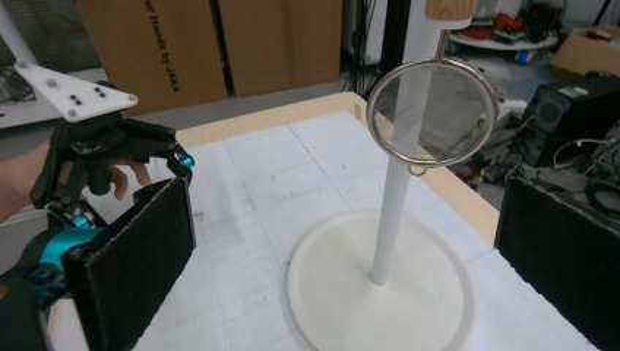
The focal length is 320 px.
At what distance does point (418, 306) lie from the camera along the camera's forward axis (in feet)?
1.10

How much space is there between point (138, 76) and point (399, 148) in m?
1.95

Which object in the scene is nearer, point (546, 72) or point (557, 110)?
point (557, 110)

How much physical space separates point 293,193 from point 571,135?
4.834 ft

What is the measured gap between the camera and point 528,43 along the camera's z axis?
7.515 ft

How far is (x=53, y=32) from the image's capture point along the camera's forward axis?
213.4 cm

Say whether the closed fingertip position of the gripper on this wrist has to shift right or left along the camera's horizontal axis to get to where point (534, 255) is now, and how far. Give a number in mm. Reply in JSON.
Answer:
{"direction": "right", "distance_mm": 48}

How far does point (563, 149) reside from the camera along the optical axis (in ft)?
4.64

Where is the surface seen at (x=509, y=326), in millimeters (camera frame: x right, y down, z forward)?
(208, 158, 328)

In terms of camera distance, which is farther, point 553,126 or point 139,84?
point 139,84

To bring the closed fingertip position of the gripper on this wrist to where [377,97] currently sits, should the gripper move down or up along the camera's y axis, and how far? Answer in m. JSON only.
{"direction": "up", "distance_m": 0.054}

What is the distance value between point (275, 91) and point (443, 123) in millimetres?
2006

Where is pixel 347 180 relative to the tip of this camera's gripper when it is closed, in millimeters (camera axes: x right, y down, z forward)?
(51, 2, 397)

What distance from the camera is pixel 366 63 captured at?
2082 mm

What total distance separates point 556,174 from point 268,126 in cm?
144.2

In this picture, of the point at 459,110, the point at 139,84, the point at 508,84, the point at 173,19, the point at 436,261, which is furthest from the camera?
the point at 508,84

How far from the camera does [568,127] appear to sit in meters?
1.34

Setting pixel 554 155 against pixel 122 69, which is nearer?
pixel 554 155

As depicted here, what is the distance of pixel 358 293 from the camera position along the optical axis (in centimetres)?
34.9

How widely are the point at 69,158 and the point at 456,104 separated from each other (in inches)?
13.64

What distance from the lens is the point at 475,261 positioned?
0.39 metres

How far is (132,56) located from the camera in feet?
5.57

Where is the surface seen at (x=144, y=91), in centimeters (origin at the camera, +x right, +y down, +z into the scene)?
(-96.0, -48.5, 183.4)

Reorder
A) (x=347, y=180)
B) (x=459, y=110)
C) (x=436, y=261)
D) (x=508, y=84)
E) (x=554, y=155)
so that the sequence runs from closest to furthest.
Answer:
(x=459, y=110) < (x=436, y=261) < (x=347, y=180) < (x=554, y=155) < (x=508, y=84)

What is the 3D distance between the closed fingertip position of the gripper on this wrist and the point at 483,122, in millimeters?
116

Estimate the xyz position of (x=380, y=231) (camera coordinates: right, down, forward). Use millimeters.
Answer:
(68, 54, 305)

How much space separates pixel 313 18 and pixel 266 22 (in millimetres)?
285
